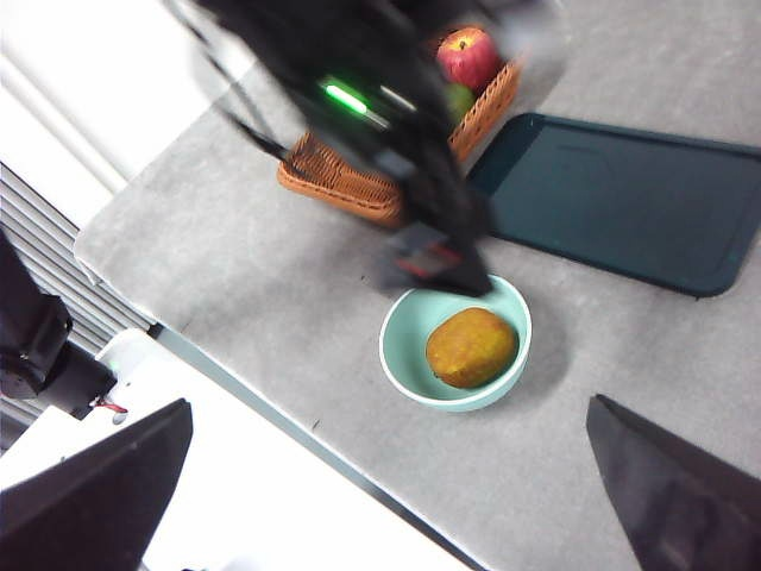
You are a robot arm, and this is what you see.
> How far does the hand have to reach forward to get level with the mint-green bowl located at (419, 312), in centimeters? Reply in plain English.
Along the tool axis, the mint-green bowl located at (419, 312) sits beyond the tool tip by 31.6 cm.
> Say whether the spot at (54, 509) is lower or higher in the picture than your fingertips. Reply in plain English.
In the picture, the spot at (54, 509) appears lower than the fingertips.
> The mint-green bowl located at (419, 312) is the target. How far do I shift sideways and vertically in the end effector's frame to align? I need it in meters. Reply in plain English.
In the gripper frame, pointing the fingers straight at the mint-green bowl located at (419, 312) calls for a shift of 0.025 m to the right and 0.117 m down.
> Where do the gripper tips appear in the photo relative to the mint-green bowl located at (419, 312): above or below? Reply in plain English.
In the photo, the gripper tips are below the mint-green bowl located at (419, 312).
